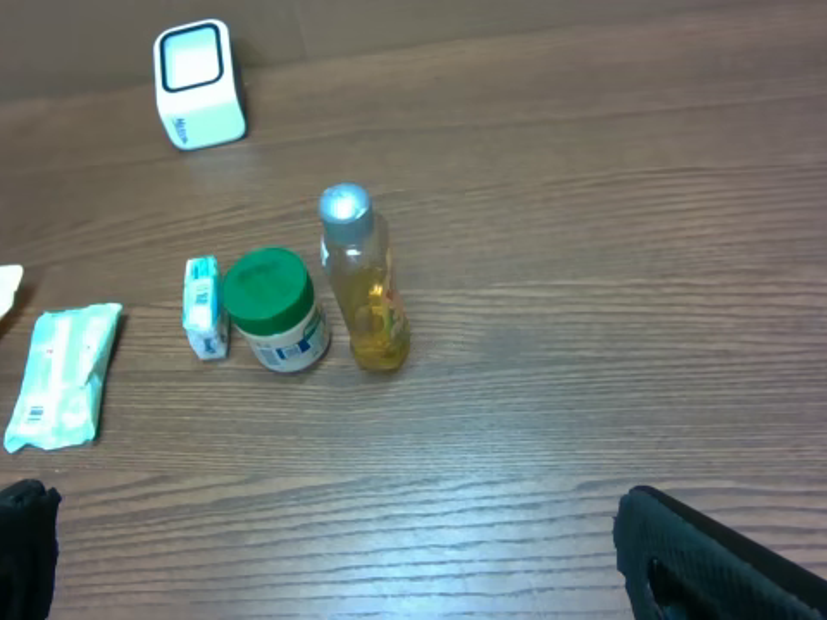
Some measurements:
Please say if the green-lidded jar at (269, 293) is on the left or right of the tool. left
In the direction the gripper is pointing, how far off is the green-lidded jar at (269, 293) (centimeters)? 29.8
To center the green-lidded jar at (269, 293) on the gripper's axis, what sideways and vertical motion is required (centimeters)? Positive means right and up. [-6.0, -8.7]
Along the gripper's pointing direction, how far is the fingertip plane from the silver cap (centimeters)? 24.5
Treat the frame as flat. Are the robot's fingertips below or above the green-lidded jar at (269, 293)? below
